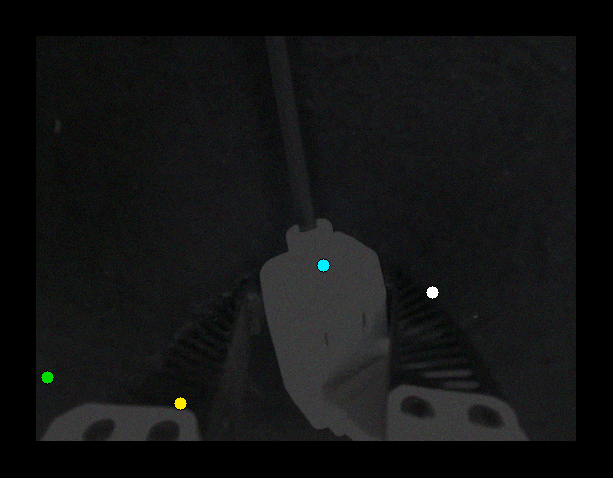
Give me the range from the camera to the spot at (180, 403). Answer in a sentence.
The spot at (180, 403) appears at a camera distance of 3.1 inches.
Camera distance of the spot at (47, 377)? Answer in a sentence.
Seen from the camera, the spot at (47, 377) lies at a depth of 5.4 inches.
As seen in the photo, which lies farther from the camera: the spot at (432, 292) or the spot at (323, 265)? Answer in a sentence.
When the spot at (432, 292) and the spot at (323, 265) are compared by camera distance, the farther is the spot at (432, 292).
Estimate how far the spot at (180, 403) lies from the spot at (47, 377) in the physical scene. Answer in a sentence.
The estimated distance from the spot at (180, 403) to the spot at (47, 377) is 3.6 inches.
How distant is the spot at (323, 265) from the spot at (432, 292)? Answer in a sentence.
The segment joining the spot at (432, 292) and the spot at (323, 265) has a length of 1.9 inches.
